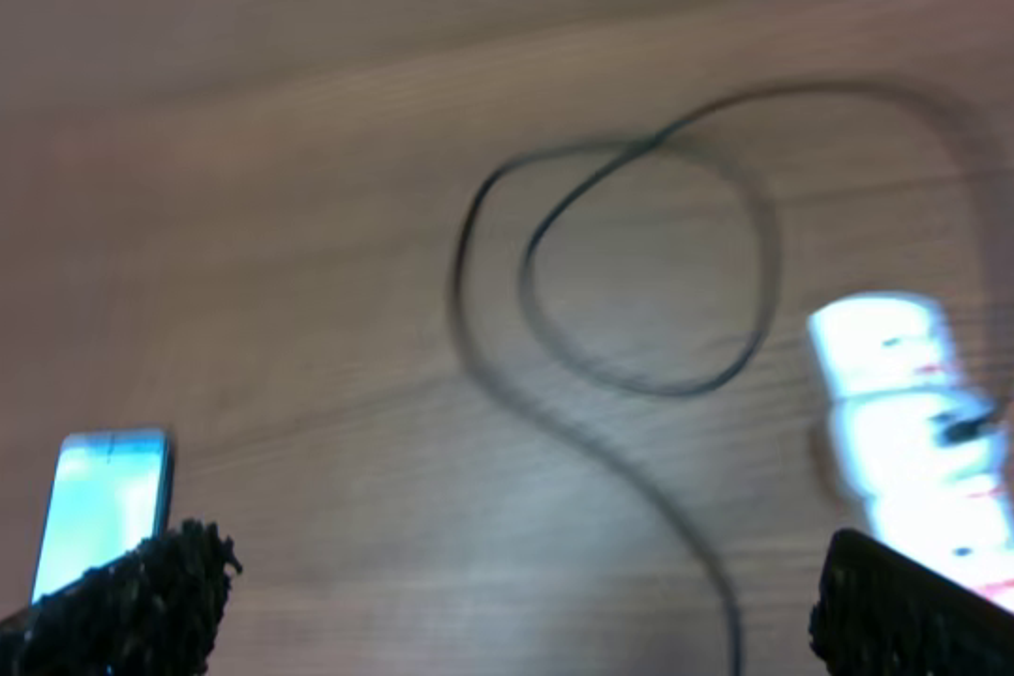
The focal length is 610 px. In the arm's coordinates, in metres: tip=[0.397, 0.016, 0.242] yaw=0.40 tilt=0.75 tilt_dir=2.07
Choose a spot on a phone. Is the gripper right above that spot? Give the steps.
Phone: pixel (111, 489)
Where the gripper would land: (572, 540)
Error right in the picture ≈ -0.278 m
Error up in the picture ≈ 0.026 m
Picture right, in the arm's axes = (cos(yaw), sin(yaw)) = (cos(0.40), sin(0.40)) = (0.921, 0.389)
Picture up, in the arm's axes = (-sin(yaw), cos(yaw)) = (-0.389, 0.921)
Move = error right · picture right + error up · picture up = -0.278 · (0.921, 0.389) + 0.026 · (-0.389, 0.921) = (-0.266, -0.084) m
Goal = tip + move = (0.397, 0.016) + (-0.266, -0.084) = (0.131, -0.068) m
Length of the move = √((-0.266)² + (-0.084)²) = 0.279 m
Lined up (within 0.02 m)? 0.279 ≥ 0.02, so no
